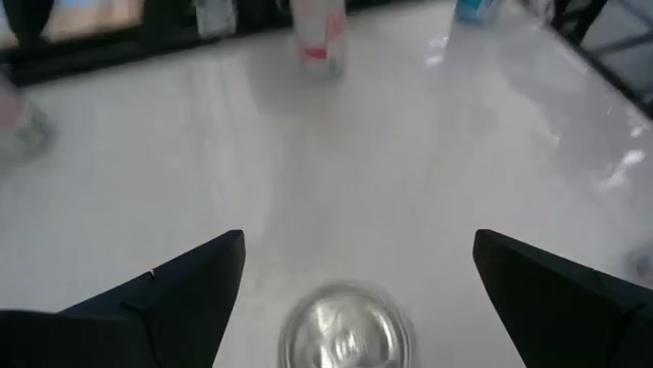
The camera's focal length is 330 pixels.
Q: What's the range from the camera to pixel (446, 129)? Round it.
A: 14 inches or so.
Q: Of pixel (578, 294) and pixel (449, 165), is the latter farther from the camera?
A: Yes
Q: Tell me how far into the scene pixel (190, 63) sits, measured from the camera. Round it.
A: About 17 inches.
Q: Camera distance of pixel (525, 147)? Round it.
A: Somewhere near 13 inches.
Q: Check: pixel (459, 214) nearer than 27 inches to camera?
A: Yes
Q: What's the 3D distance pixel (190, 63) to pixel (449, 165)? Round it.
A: Around 14 inches.
